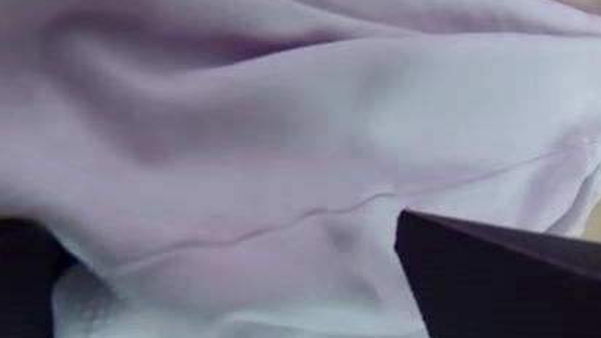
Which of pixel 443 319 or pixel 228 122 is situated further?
pixel 228 122

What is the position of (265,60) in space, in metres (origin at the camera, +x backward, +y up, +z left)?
(-0.119, 0.026, 0.008)

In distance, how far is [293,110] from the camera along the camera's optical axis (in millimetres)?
127

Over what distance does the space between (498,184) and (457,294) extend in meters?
0.15

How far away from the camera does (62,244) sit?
0.294 ft

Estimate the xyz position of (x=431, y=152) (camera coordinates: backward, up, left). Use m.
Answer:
(-0.184, 0.005, -0.048)

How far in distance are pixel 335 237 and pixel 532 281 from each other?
8.3cm

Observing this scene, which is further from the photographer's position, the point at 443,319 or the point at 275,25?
the point at 275,25

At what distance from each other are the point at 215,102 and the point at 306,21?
1.45 inches

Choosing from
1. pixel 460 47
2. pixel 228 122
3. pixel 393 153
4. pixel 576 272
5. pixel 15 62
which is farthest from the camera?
pixel 460 47

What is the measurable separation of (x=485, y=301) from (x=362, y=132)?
84 mm

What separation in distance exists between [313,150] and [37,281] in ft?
0.26

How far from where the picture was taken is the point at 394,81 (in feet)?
0.52

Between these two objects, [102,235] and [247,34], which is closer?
[102,235]

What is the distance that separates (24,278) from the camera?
0.07 meters

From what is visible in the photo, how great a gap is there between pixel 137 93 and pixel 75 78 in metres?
0.01

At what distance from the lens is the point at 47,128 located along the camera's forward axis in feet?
0.29

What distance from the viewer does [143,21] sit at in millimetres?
99

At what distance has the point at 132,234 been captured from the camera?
0.10 m

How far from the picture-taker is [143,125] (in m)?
0.10

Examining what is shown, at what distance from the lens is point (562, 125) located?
0.28 metres

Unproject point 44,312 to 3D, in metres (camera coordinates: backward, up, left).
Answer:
(-0.084, -0.028, 0.046)

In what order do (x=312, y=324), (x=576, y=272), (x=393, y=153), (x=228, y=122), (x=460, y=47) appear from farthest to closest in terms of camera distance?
(x=460, y=47) > (x=393, y=153) > (x=312, y=324) > (x=228, y=122) > (x=576, y=272)
